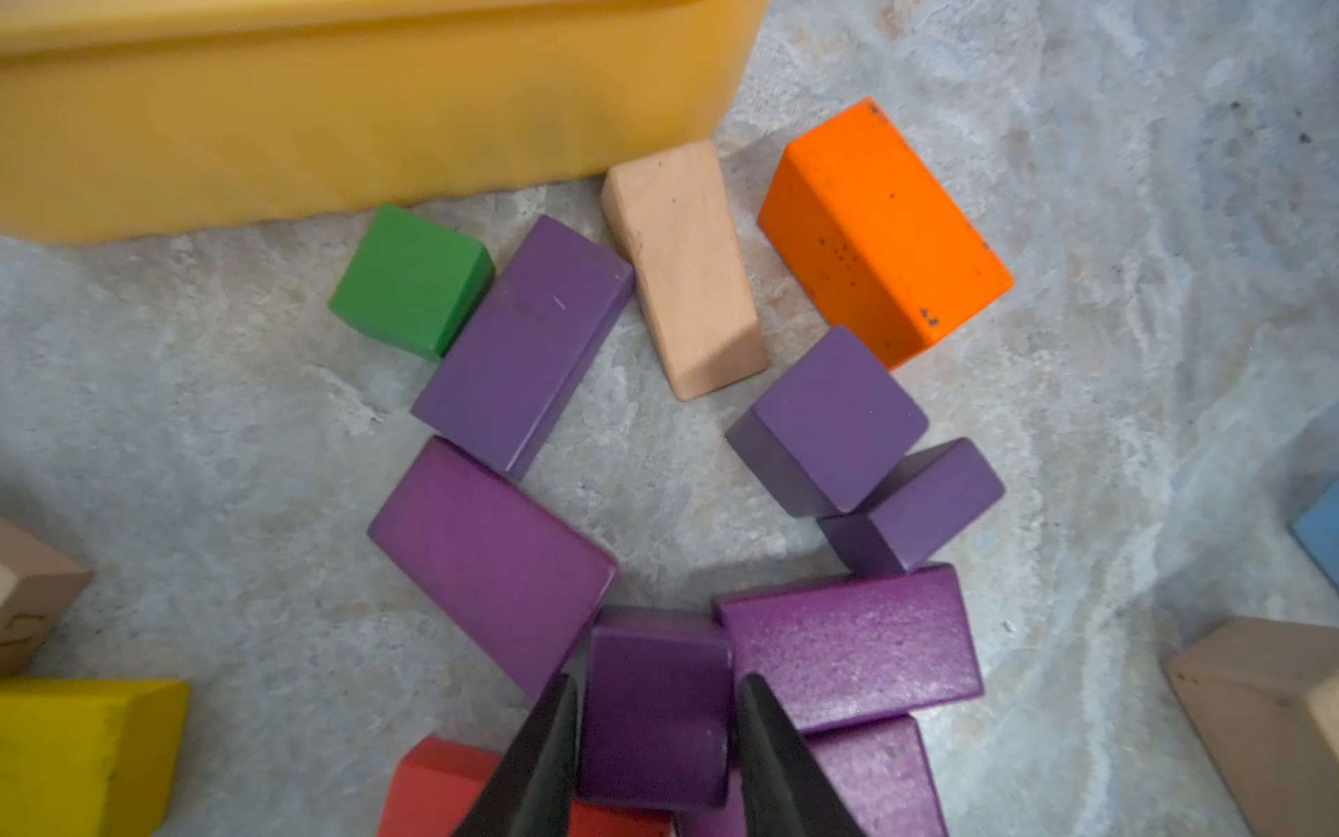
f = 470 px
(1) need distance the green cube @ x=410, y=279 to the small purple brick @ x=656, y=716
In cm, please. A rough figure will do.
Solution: 11 cm
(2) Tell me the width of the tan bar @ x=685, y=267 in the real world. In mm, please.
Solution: 30 mm
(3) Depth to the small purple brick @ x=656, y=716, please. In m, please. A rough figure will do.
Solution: 0.09 m
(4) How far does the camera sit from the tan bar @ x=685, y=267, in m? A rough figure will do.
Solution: 0.12 m
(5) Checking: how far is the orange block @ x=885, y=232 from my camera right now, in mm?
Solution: 114 mm
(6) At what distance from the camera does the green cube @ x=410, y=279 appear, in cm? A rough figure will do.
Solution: 12 cm
